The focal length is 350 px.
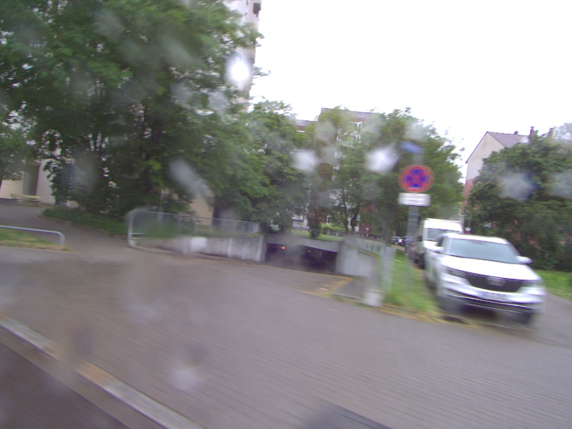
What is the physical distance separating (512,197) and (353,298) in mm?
32670

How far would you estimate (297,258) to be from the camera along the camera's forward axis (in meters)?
46.8

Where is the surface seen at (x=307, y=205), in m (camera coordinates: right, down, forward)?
(2.03, -0.84, 33.69)

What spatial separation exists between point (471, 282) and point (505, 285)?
2.13 ft

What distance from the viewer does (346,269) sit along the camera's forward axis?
27.7 m

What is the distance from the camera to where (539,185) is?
103 ft

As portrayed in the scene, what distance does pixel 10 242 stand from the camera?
9.08 m

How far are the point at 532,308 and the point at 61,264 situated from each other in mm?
9835

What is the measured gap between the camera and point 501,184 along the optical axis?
37.1m

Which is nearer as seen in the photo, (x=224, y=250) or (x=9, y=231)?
(x=9, y=231)

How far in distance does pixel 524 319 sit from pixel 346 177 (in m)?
19.8

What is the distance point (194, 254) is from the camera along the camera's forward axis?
48.3 feet

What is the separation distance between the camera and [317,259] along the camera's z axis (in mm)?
49235

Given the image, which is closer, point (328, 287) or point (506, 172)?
point (328, 287)

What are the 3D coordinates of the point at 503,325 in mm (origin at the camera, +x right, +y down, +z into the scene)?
(4437, 2182, 7363)

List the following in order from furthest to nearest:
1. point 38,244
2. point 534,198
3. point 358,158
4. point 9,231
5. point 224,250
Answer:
point 534,198 → point 358,158 → point 224,250 → point 9,231 → point 38,244

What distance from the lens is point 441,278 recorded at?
791 cm

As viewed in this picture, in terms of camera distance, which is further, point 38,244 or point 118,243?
point 118,243

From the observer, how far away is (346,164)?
30787 mm

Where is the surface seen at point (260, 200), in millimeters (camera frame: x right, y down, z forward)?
(-2120, -1073, 28461)

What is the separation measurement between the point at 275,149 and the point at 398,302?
23.6m

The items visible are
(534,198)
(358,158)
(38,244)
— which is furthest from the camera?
(534,198)

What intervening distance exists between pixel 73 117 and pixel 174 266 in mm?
8658
